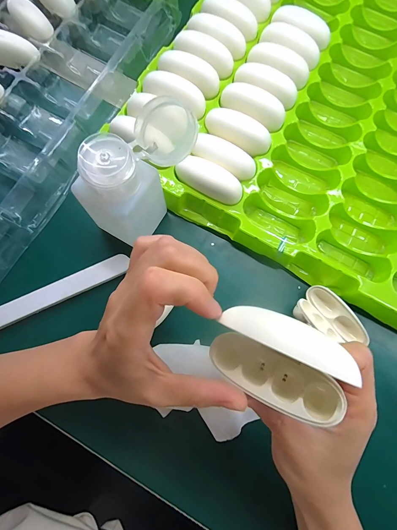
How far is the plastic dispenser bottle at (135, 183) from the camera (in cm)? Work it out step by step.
Opposite edges: (168, 96), (109, 234)
Physical size ≈ 12.3 cm
Size in the image = sqrt((168 - 109)^2 + (234 - 96)^2) = 150 px
Focal length ≈ 270 px
Distance from the camera = focal length * physical size / size in the image = 270 * 12.3 / 150 = 22.1 cm
